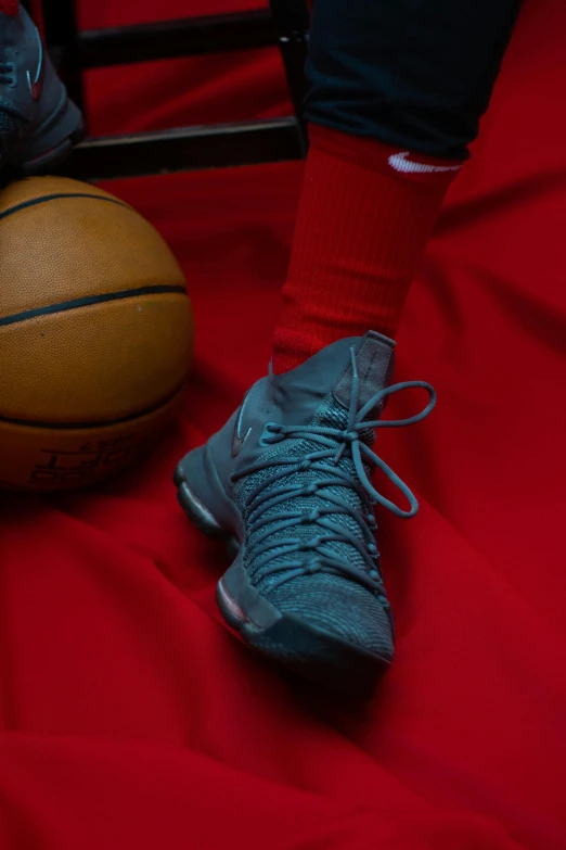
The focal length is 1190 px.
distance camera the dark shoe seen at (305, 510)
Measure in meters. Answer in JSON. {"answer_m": 0.91}
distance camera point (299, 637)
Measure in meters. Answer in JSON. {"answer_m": 0.82}
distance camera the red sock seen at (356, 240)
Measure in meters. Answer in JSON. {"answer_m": 0.93}
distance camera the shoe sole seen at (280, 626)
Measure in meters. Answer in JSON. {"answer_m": 0.83}
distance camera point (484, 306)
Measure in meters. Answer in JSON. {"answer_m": 1.22}
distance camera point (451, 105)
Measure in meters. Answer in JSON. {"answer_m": 0.87}
